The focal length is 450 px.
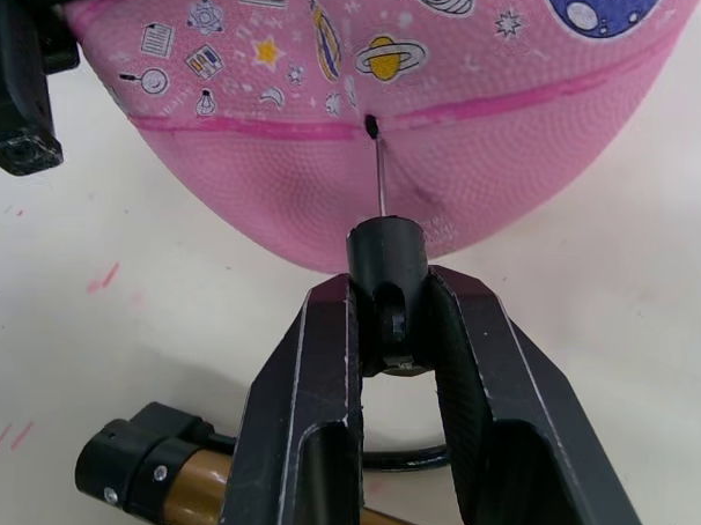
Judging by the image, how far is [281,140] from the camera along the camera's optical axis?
127mm

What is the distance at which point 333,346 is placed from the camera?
71 mm

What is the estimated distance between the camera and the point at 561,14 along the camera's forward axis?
89 mm

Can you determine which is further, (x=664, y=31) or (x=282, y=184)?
(x=282, y=184)

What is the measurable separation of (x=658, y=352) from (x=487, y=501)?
0.137 m

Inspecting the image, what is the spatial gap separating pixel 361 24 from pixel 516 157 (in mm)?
48

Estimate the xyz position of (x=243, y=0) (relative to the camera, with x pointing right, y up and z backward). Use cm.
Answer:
(-2.8, 6.9, -11.7)

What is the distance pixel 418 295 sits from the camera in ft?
0.291

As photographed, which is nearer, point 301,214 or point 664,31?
point 664,31

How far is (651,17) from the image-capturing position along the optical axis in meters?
0.091

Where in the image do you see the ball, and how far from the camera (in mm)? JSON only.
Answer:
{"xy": [437, 121], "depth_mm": 108}

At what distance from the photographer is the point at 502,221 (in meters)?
0.125

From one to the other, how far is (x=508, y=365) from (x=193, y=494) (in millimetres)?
137

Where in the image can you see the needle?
(378, 179)

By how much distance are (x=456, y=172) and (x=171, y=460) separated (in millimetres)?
143

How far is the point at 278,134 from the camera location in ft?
0.416

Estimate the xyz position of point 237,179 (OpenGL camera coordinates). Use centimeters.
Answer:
(-3.4, 2.5, -13.5)

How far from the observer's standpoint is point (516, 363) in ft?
0.219

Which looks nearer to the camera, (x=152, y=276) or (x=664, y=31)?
(x=664, y=31)
